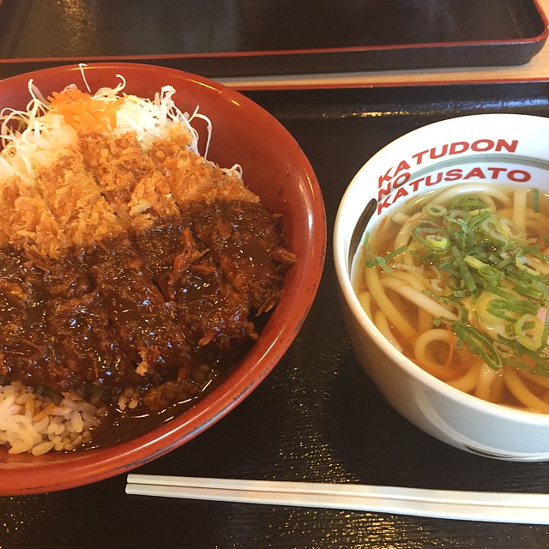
**Question:** How far away from the viewer does the breaded pork cutlet at pixel <227, 224> sit? Measure in millimeters. Number only.
**Answer:** 349

**Question:** For this image, determine the depth of the shredded carrot at pixel <85, 111>. Measure in millimeters. Number only.
**Answer:** 382

**Question:** How far apart, point to point, are the breaded pork cutlet at pixel <227, 224> and pixel <320, 5>? Measure in millimeters. Number only.
**Answer:** 233

**Question:** dist the chopped green onion at pixel <478, 343> to the shredded carrot at pixel <85, 111>? Measure in millimeters. Number only.
**Answer:** 227

**Question:** How long would a straight line from the fried cutlet slice at pixel <139, 310> to pixel <346, 33> be? Measure in millimeters. Number only.
**Answer:** 268

**Question:** Checking: how far is the chopped green onion at pixel <478, 343> from my camera right now? Measure in millimeters. Number only.
**Answer:** 313

**Question:** Judging by depth only, is pixel <320, 5> nearer to the viewer than the fried cutlet slice at pixel <139, 310>? Return a boolean.
**Answer:** False

**Question:** Find the distance between pixel <346, 33> and the camera. Measure in millimeters. Number only.
**Answer:** 493

